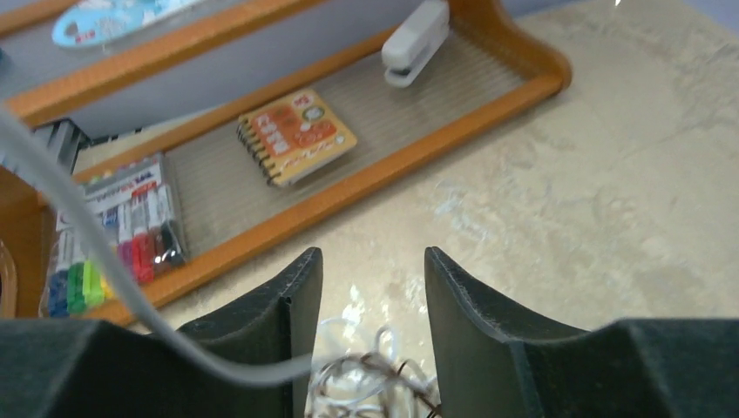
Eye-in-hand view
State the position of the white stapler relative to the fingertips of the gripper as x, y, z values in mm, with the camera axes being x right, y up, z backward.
37, 178, -206

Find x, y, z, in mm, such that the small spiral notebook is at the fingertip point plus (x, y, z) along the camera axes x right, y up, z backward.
-70, 86, -192

